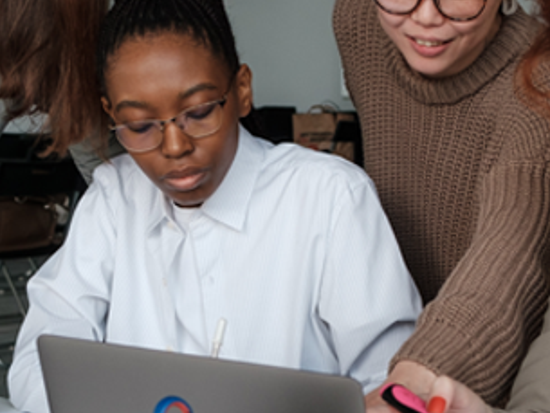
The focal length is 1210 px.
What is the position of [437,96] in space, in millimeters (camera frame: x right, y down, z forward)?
(255, -173, 1890)

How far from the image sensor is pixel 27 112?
6.89 ft

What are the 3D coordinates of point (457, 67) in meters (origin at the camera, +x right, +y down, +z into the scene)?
(0.28, -0.21, 1.83)

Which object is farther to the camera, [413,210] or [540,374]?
[413,210]

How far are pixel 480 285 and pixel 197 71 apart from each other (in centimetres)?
51

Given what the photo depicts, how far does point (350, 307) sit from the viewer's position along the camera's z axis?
1.82 metres

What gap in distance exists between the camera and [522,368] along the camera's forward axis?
5.19 feet

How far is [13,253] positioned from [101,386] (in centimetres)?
440

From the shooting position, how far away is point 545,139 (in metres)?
1.72

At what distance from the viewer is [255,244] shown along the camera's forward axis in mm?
1887

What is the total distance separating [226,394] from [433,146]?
37.3 inches

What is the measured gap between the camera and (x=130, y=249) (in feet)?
6.46

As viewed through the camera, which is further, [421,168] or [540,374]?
[421,168]

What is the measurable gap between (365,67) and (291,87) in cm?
897

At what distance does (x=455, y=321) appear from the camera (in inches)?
59.8

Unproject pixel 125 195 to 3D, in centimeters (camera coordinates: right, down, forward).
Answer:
(-24, -2, 201)

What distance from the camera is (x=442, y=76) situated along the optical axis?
1.87 metres

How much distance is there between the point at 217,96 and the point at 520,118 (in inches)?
17.4

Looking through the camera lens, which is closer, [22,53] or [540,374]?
[540,374]

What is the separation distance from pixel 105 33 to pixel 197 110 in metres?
0.24

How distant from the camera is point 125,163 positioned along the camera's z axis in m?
2.05
